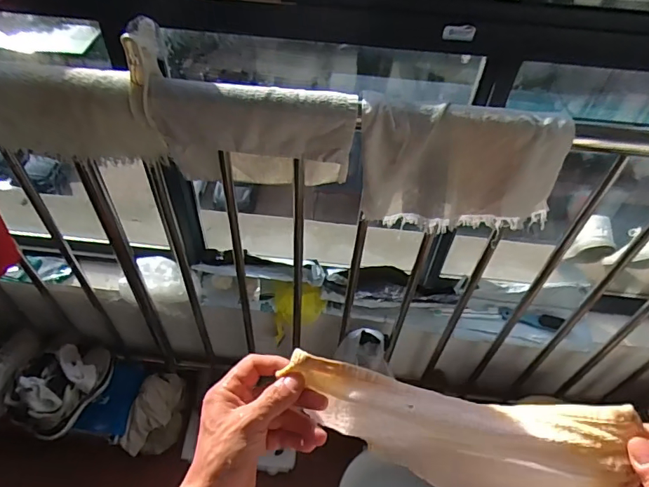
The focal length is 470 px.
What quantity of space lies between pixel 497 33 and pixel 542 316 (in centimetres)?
79.1

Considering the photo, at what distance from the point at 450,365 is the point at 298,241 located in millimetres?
709

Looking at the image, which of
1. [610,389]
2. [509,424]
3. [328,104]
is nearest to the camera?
[509,424]

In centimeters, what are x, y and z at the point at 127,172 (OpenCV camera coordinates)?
(-55.7, -20.1, 132.9)

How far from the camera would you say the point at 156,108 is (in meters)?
0.705

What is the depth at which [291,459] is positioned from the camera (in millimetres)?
1379

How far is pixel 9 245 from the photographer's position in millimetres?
995

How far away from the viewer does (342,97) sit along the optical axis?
0.697 m

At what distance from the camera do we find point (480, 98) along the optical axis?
846mm

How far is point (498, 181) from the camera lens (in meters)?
0.765

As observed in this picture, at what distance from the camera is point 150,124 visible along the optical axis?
72.3cm

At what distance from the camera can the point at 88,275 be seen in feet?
3.778

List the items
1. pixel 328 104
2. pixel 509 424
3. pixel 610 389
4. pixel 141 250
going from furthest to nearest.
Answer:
1. pixel 610 389
2. pixel 141 250
3. pixel 328 104
4. pixel 509 424

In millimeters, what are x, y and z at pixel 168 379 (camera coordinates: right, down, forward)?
(-473, 414, 1427)

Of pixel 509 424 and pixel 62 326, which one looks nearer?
pixel 509 424

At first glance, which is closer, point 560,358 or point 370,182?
point 370,182

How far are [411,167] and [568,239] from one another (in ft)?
1.199

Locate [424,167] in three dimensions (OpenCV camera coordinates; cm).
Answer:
(15.9, -12.2, 75.2)

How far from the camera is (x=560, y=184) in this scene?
195.0 centimetres

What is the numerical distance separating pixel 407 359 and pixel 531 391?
0.362 meters

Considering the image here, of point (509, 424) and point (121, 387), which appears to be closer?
point (509, 424)

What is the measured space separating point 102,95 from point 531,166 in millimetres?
663

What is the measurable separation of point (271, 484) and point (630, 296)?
114.5cm
